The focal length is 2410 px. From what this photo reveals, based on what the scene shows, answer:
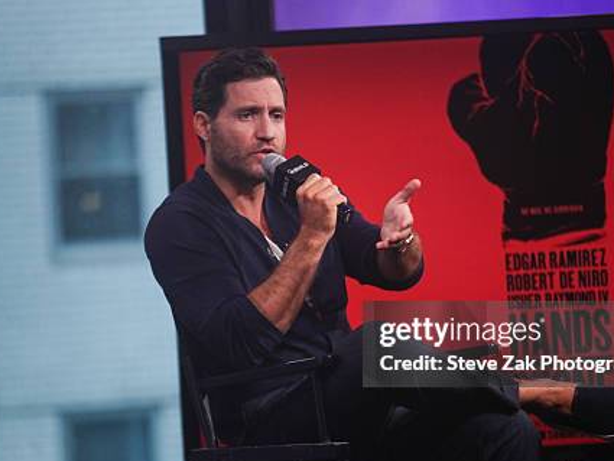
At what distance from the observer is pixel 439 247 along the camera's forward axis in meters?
7.36

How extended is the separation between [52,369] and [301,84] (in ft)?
4.73

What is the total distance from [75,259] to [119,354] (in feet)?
1.15

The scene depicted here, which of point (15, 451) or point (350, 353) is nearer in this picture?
point (350, 353)

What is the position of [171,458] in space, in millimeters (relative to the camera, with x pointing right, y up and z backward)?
(-463, -777, -8194)

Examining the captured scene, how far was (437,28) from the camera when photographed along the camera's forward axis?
7.36 meters

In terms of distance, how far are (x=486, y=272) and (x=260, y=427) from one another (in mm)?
1540

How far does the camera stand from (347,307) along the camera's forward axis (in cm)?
716

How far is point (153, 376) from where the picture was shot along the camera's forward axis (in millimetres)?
8086

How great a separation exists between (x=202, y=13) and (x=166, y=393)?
4.21 ft

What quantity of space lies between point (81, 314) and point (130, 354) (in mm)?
213

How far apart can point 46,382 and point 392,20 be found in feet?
5.50

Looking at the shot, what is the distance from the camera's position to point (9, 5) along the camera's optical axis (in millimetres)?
8011

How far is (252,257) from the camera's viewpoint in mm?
6717

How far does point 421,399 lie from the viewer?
5.69 meters

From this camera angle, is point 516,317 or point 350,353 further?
point 516,317

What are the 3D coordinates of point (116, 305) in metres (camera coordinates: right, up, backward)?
(-0.64, -0.25, -8.02)

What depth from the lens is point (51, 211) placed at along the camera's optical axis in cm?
805

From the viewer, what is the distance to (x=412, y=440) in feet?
19.0

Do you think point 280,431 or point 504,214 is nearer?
point 280,431

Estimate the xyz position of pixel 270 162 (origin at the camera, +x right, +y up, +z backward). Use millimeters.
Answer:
(-105, 196, -6969)
